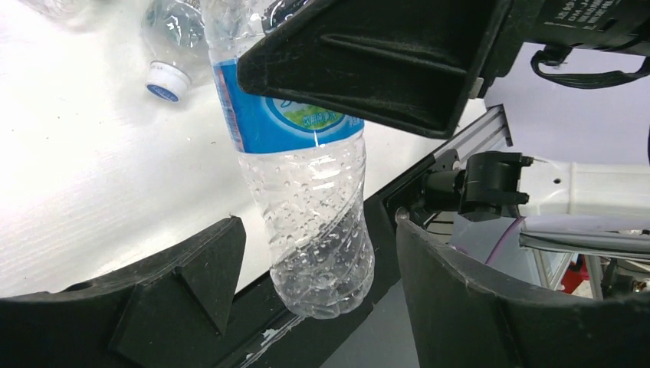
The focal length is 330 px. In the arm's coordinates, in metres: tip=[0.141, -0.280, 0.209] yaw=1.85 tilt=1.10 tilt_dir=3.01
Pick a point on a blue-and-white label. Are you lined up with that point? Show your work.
Blue-and-white label: at (276, 126)
Spot straight below the gripper: (317, 224)
Error right in the image ≈ -0.025 m
Error up in the image ≈ 0.040 m
Image right, in the arm's axes = (cos(yaw), sin(yaw)) = (cos(1.85), sin(1.85)) = (-0.276, 0.961)
Image up, in the arm's axes = (-sin(yaw), cos(yaw)) = (-0.961, -0.276)
Move = error right × image right + error up × image up = -0.025 × (-0.276, 0.961) + 0.040 × (-0.961, -0.276) = (-0.032, -0.035) m
New position = tip + move = (0.141, -0.280) + (-0.032, -0.035) = (0.109, -0.315) m
Distance to move = √((-0.032)² + (-0.035)²) = 0.047 m
Lined up (within 0.02 m)? 0.047 ≥ 0.02, so no
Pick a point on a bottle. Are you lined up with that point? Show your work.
Bottle: at (299, 141)
Spot straight below the gripper: (317, 224)
Error right in the image ≈ -0.016 m
Error up in the image ≈ 0.035 m
Image right, in the arm's axes = (cos(yaw), sin(yaw)) = (cos(1.85), sin(1.85)) = (-0.276, 0.961)
Image up, in the arm's axes = (-sin(yaw), cos(yaw)) = (-0.961, -0.276)
Move = error right × image right + error up × image up = -0.016 × (-0.276, 0.961) + 0.035 × (-0.961, -0.276) = (-0.029, -0.025) m
New position = tip + move = (0.141, -0.280) + (-0.029, -0.025) = (0.112, -0.305) m
Distance to move = √((-0.029)² + (-0.025)²) = 0.038 m
Lined up (within 0.02 m)? 0.038 ≥ 0.02, so no
